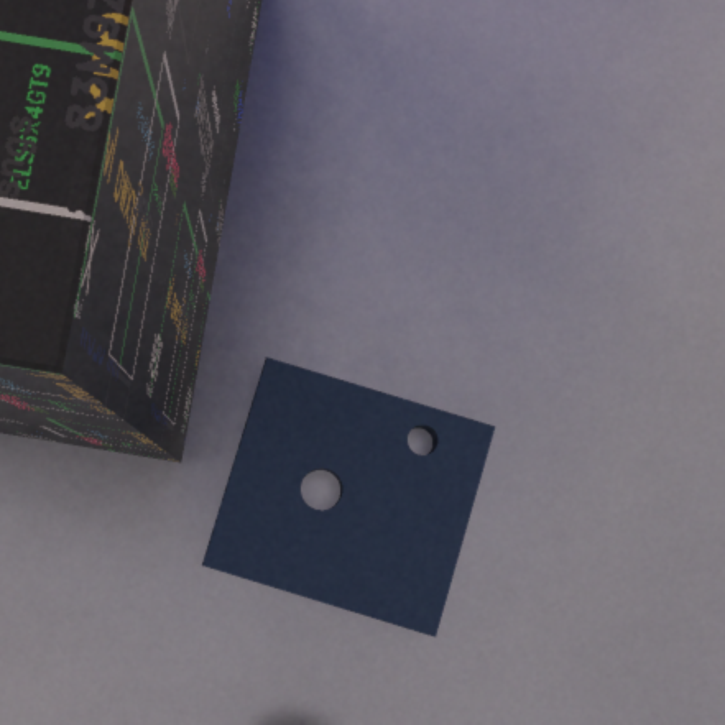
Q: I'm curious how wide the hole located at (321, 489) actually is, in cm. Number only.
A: 1
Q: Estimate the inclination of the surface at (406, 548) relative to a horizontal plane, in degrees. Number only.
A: 0
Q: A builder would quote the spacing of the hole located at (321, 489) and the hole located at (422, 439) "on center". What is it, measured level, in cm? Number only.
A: 3
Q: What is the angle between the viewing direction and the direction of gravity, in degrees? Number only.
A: 8
